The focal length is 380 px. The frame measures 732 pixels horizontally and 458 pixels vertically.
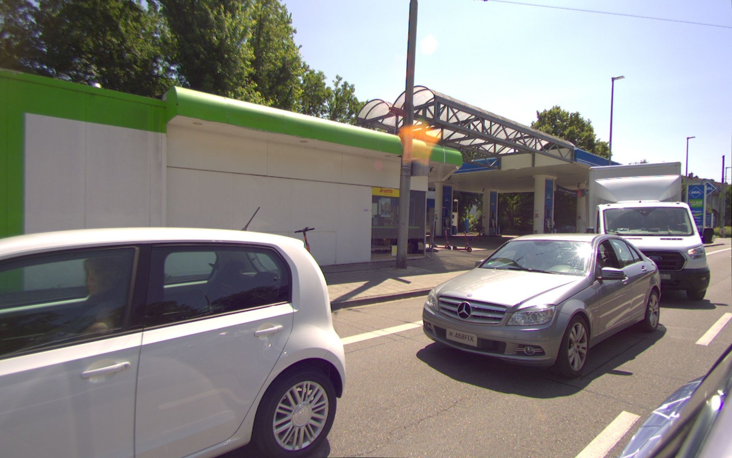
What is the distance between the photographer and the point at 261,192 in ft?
32.4

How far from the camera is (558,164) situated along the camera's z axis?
22.4 metres

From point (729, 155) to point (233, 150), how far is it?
68.2 metres

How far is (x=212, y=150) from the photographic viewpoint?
29.6ft

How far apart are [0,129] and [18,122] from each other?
0.28 metres

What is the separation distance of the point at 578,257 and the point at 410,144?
6949mm

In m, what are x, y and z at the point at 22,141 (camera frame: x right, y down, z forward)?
(-6.01, -1.43, 6.72)

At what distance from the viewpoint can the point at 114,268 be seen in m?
2.12

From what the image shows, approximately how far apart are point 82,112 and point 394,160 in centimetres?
852

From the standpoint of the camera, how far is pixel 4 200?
6574 mm

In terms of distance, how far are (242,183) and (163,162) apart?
1.90 metres

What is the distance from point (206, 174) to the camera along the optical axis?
29.5 feet

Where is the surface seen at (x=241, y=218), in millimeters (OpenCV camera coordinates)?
(-3011, -136, 9541)

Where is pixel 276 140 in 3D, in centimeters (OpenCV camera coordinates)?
(-222, -214, 996)

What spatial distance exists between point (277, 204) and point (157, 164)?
9.98ft

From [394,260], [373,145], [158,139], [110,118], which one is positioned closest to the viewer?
[110,118]

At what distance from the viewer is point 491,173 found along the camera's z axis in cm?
2720

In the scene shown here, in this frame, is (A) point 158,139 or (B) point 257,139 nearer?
(A) point 158,139

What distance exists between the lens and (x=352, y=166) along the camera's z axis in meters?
11.7

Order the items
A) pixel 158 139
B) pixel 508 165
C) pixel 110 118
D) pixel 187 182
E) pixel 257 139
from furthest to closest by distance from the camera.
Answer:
pixel 508 165, pixel 257 139, pixel 187 182, pixel 158 139, pixel 110 118

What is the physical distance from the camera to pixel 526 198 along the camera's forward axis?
48750mm

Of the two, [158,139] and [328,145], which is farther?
[328,145]

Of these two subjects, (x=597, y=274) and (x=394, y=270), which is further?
(x=394, y=270)
